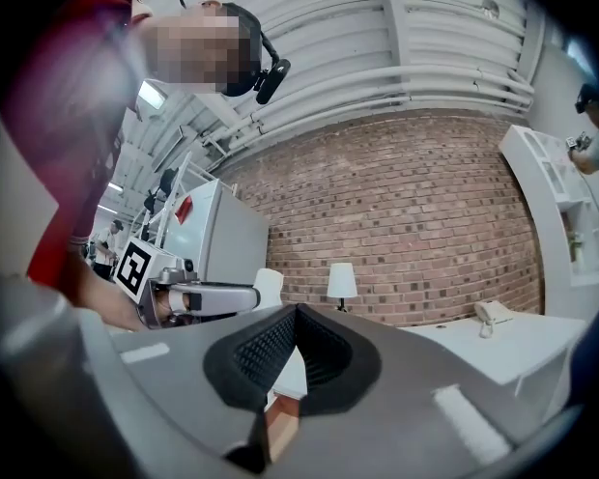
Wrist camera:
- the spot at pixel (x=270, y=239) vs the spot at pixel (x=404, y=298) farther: The spot at pixel (x=270, y=239).
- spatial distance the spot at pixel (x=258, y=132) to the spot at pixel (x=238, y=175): 601 mm.
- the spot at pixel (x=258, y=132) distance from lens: 1345 mm.
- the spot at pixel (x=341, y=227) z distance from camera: 988 mm.
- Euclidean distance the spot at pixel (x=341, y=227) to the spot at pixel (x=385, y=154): 715 mm.
